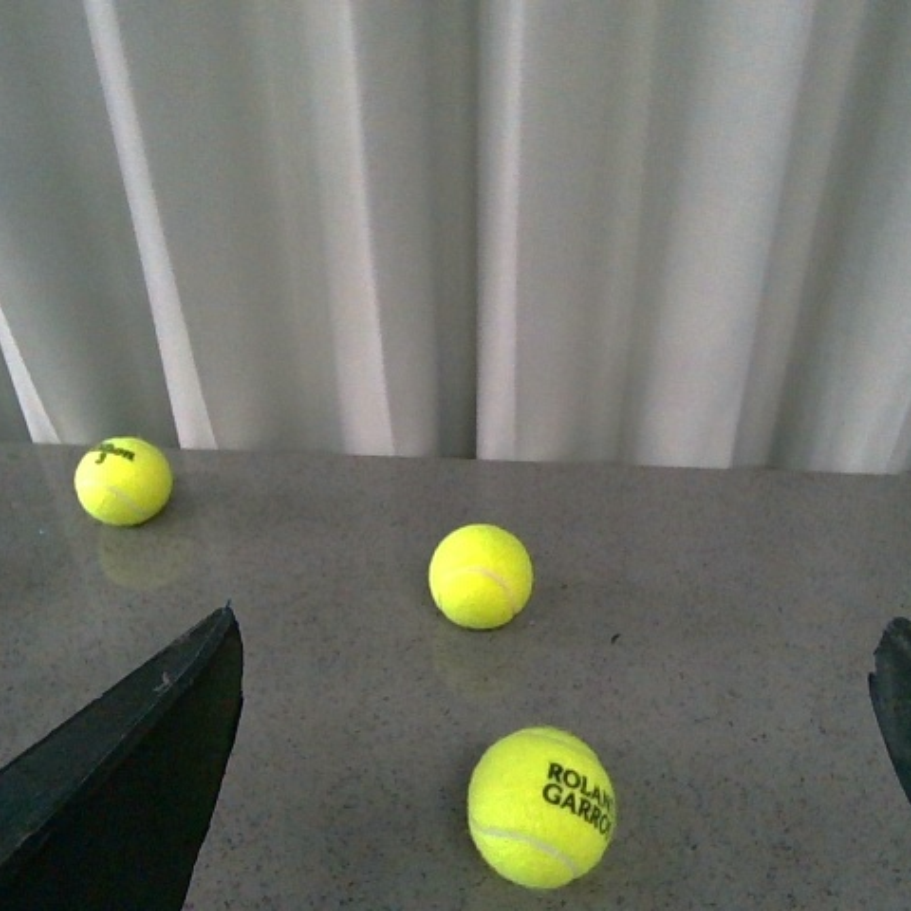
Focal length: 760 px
Does the hand have to go higher or lower in its camera image to point at the ball at (543, 805)? Tell me briefly.
=> Down, as the camera sees it.
Along the gripper's pointing direction, how far is the fingertip plane from the ball at (543, 805), in metres? Tell me briefly.
=> 0.128 metres along the approach axis.
left or right to line up w/ the ball at (543, 805)? Tell me briefly.
=> Should be right.
